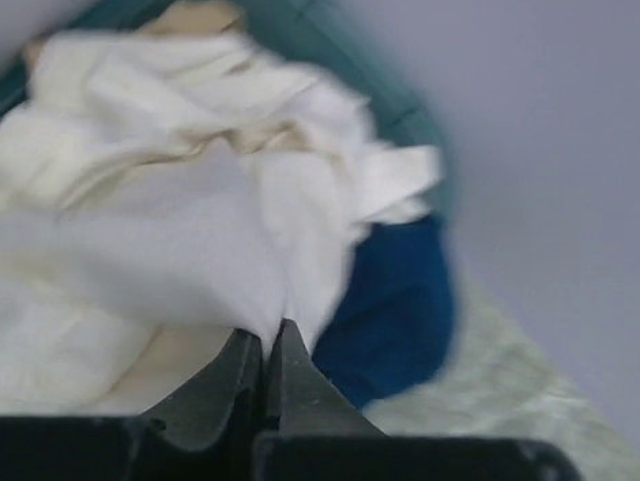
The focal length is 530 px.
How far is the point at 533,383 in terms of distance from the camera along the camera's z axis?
0.491m

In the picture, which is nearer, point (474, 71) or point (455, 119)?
point (474, 71)

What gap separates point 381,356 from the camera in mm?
316

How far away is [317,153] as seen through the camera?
0.307 meters

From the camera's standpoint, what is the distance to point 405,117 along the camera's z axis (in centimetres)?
37.3

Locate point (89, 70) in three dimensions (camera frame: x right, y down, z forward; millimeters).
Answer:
(-115, -85, 263)

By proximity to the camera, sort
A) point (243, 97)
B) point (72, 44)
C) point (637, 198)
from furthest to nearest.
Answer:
point (637, 198) > point (243, 97) > point (72, 44)

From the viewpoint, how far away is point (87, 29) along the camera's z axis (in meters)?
0.286

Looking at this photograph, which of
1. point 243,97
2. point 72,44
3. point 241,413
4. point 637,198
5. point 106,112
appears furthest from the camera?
point 637,198

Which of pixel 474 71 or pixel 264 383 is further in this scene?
pixel 474 71

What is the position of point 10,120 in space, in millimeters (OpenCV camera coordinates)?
(-135, -52, 227)

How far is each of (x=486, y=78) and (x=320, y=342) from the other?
0.189 meters

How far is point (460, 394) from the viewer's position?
1.493ft

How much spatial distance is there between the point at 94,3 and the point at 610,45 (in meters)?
0.269

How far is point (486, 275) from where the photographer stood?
0.475m

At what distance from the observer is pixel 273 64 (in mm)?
318

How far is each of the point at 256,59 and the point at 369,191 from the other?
0.342ft

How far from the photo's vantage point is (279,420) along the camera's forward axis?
0.078 m

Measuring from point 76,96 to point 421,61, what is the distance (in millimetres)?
212

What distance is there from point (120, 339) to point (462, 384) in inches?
13.56

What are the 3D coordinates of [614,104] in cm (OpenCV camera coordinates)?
(15.7, -7.2, 29.3)

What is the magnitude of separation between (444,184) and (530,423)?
253 mm
